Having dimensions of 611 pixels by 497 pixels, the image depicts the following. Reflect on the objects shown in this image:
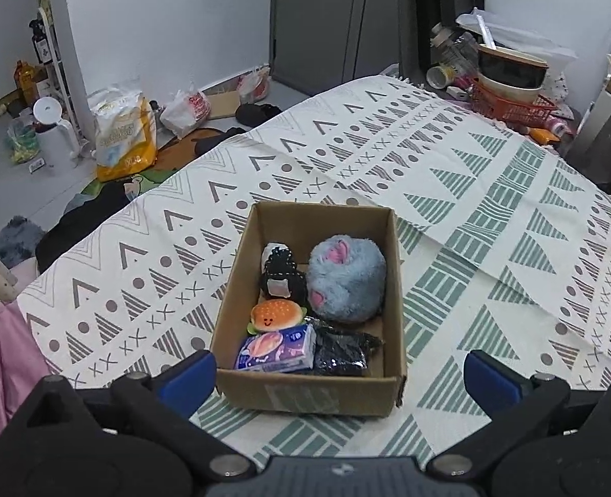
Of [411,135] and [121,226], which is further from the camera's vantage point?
[411,135]

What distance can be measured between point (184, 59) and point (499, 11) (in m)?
1.165

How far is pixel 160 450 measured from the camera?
0.199ft

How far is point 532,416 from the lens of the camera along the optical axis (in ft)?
0.222

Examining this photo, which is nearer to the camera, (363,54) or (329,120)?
(329,120)

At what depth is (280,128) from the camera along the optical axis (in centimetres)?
65.7

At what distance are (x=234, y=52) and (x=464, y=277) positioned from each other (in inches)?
59.31

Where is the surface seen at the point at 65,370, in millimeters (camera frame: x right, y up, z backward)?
(-277, -134, -355)

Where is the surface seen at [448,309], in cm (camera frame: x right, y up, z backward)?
(16.4, -7.0, -41.5)

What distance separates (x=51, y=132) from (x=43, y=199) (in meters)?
0.247

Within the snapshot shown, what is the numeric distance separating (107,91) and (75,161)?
1.130ft

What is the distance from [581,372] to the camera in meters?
0.353

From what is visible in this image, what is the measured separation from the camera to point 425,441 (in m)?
0.313

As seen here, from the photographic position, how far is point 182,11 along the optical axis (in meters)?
1.205

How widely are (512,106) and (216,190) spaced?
2.021 ft

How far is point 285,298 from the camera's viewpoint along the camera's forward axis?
0.401 m

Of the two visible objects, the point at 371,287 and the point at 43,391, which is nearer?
the point at 43,391

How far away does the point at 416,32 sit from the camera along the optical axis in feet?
2.660

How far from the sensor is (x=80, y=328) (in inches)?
15.77

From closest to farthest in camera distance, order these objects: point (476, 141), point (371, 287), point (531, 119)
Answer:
1. point (371, 287)
2. point (476, 141)
3. point (531, 119)

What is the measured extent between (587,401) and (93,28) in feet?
4.754

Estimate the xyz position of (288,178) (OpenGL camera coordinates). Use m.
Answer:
(-0.025, 0.103, -0.558)

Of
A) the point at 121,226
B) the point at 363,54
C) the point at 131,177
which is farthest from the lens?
the point at 363,54
